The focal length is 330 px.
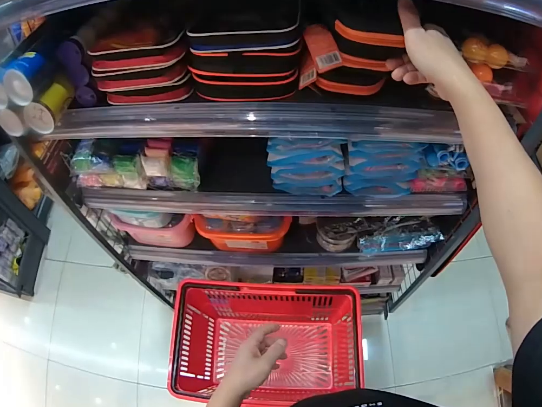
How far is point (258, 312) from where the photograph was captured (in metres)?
0.963

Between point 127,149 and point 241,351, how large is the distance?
0.443 meters

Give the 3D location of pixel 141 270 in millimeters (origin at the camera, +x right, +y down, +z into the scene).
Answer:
(-457, 240, 1096)

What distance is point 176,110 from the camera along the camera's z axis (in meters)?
0.530

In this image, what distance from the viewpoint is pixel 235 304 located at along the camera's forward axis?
3.117ft

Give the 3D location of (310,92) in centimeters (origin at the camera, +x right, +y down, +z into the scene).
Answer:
(6.0, -17.2, 49.6)

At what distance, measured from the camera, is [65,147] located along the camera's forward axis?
2.197 ft

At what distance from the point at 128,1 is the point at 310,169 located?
0.513m

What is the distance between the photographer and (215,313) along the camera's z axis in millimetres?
983

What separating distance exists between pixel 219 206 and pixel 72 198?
39.5 cm

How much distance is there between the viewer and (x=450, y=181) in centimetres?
65.3

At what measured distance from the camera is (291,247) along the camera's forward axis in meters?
0.962

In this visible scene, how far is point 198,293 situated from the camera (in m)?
0.859

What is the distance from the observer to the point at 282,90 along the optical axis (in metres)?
0.494

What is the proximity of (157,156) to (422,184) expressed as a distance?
0.550 m

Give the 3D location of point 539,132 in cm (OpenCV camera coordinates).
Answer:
(43.1, -10.7, 40.1)
